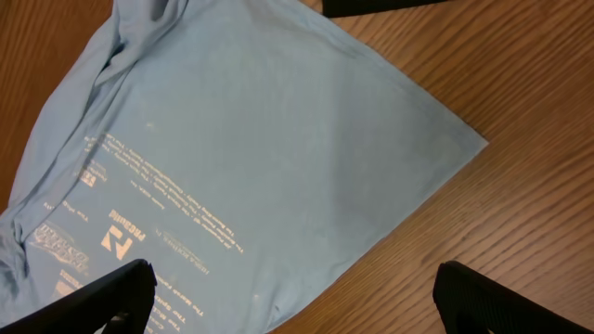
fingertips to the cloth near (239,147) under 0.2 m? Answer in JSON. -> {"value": false}
